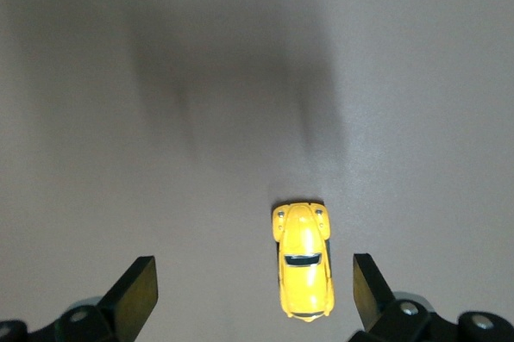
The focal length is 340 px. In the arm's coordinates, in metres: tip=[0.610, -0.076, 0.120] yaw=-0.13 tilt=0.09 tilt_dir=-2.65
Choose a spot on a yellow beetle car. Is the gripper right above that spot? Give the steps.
Yellow beetle car: pixel (299, 222)
Going straight down, the gripper lands at: (274, 183)
Offset right in the picture ~ 0.021 m
Offset up in the picture ~ -0.016 m
Picture right, in the arm's axes = (cos(yaw), sin(yaw)) = (cos(-0.13), sin(-0.13)) = (0.992, -0.130)
Picture up, in the arm's axes = (-sin(yaw), cos(yaw)) = (0.130, 0.992)
Move = offset right * picture right + offset up * picture up = 0.021 * (0.992, -0.130) + (-0.016) * (0.130, 0.992) = (0.019, -0.019) m
Target = tip + move = (0.610, -0.076) + (0.019, -0.019) = (0.629, -0.095) m
Distance to move = sqrt(0.019**2 + (-0.019)**2) = 0.027 m
Lined up (within 0.02 m)? 0.027 >= 0.02, so no
